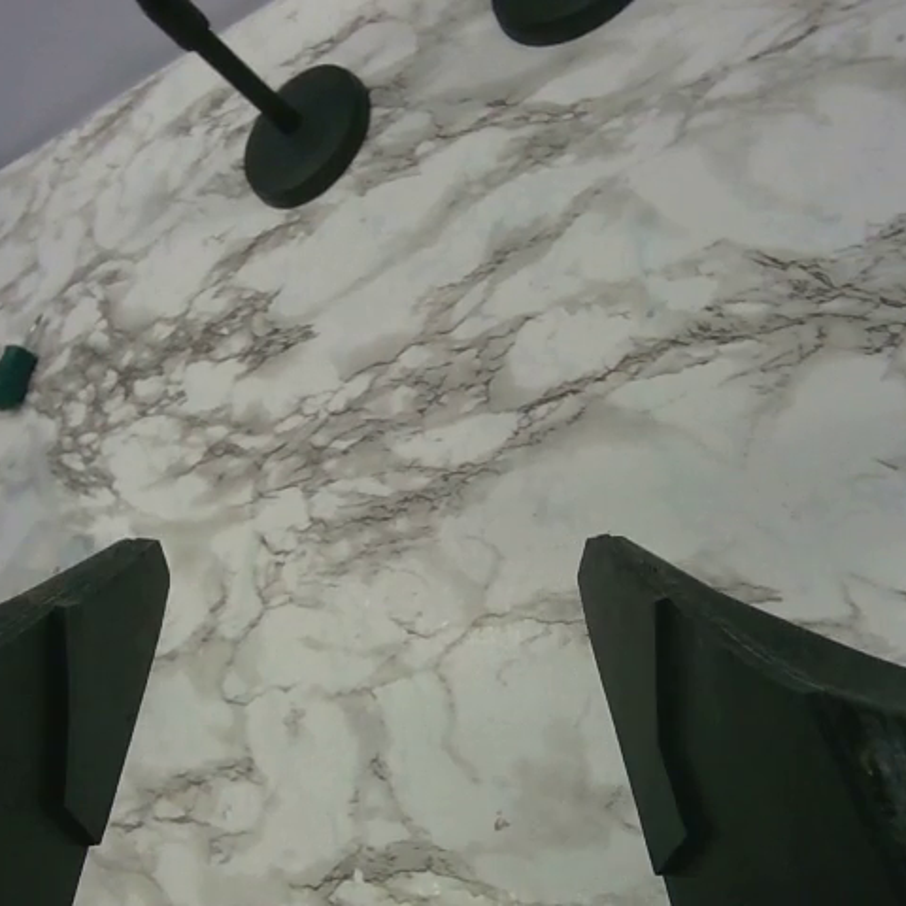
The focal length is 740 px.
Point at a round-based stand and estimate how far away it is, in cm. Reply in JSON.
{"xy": [297, 165], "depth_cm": 51.6}
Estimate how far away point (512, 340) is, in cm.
39.3
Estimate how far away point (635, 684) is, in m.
0.118
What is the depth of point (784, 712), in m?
0.072
